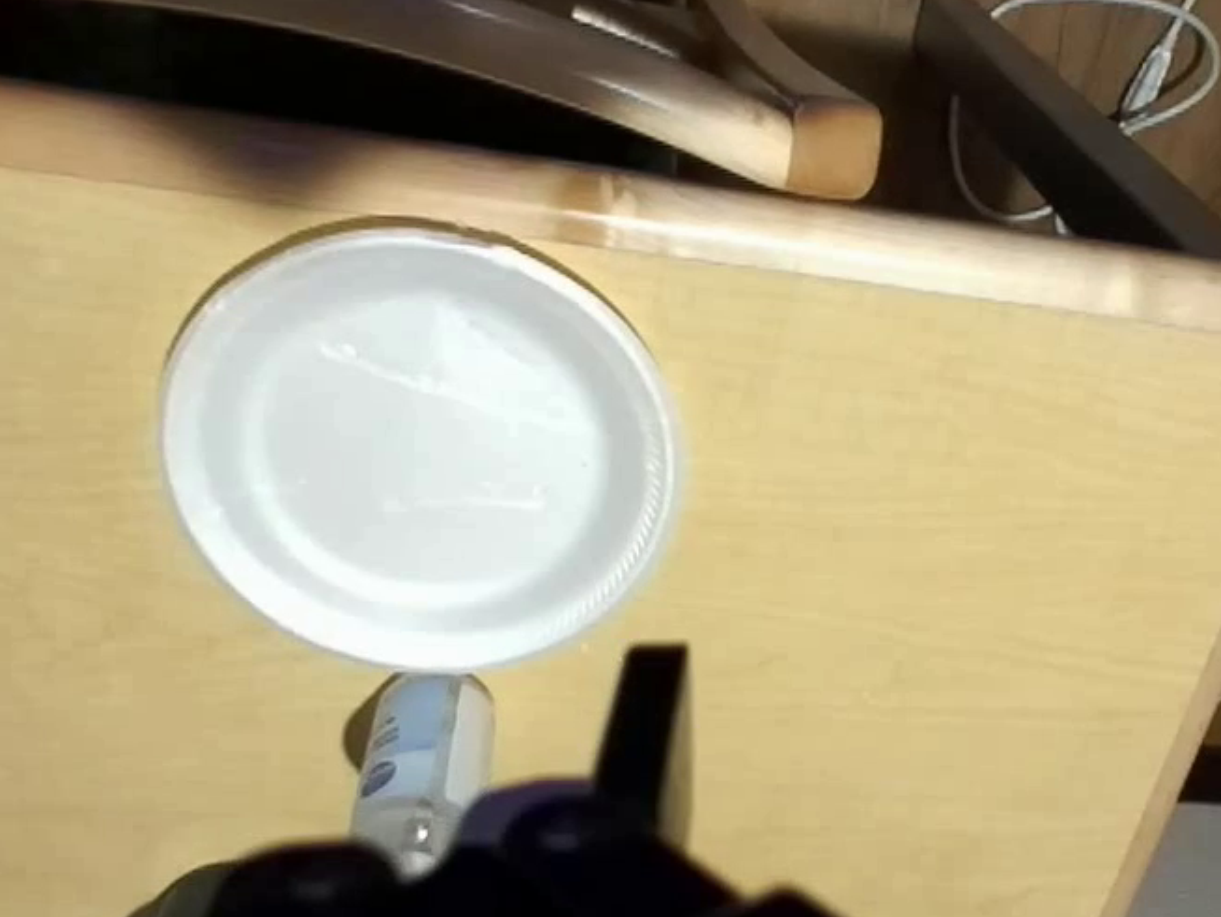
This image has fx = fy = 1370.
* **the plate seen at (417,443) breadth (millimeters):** 223
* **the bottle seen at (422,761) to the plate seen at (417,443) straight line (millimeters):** 143
